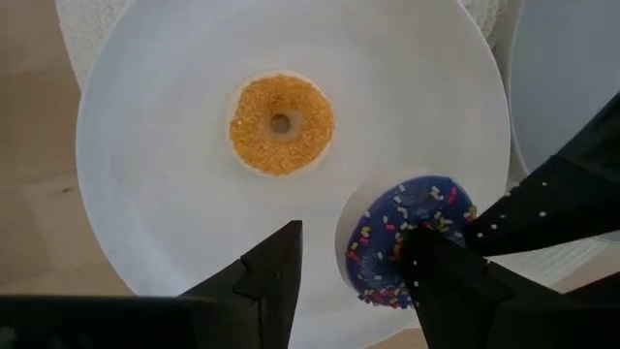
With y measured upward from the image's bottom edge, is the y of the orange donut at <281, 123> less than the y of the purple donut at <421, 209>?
No
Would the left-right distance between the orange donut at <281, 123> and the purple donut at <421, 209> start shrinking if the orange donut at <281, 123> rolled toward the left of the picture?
No
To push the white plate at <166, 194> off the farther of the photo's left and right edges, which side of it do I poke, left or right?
Left
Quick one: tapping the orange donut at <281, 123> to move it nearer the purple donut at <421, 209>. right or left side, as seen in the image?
Left
